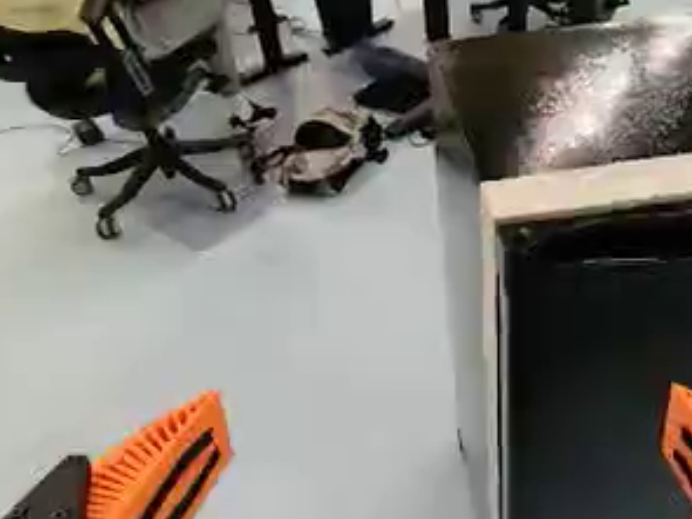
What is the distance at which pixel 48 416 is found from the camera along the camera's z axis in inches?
55.34

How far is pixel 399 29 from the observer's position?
353.4 centimetres

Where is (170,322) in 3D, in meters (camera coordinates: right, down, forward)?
(-0.458, 0.176, 1.598)

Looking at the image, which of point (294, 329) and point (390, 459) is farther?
point (294, 329)

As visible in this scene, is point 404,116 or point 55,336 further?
point 404,116

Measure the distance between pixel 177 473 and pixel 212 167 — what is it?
226.0 cm

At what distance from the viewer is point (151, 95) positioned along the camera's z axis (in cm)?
165.0

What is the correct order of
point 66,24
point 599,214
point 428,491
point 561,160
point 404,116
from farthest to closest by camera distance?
point 404,116 → point 66,24 → point 428,491 → point 561,160 → point 599,214

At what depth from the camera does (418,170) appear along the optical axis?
2.05 meters

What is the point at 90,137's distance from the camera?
106.75 inches

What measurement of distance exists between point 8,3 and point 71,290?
808 millimetres

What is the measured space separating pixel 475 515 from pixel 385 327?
54.6 cm

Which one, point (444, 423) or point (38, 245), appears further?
point (38, 245)

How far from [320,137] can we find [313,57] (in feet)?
4.73

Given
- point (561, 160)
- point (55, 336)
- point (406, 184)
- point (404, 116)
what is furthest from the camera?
point (404, 116)

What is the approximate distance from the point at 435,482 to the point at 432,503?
44mm

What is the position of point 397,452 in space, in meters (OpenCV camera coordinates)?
(0.107, 0.395, 1.123)

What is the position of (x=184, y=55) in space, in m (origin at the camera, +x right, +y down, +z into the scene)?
(-0.449, -0.579, 1.734)

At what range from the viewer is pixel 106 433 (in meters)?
1.33

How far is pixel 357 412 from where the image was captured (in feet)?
4.02

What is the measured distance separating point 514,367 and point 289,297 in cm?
121.9

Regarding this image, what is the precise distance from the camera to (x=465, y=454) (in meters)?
1.02

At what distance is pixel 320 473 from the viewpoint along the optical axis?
1.12 metres
